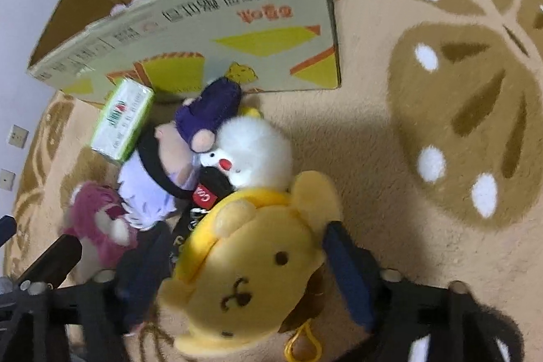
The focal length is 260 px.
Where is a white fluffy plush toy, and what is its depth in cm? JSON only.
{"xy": [252, 153], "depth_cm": 13.5}
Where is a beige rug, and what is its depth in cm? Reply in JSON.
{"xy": [447, 138], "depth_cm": 12.8}
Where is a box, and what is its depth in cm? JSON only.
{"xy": [245, 9], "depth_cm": 9.9}
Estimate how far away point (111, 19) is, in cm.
10.1
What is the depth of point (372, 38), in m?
0.161
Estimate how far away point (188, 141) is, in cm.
15.0
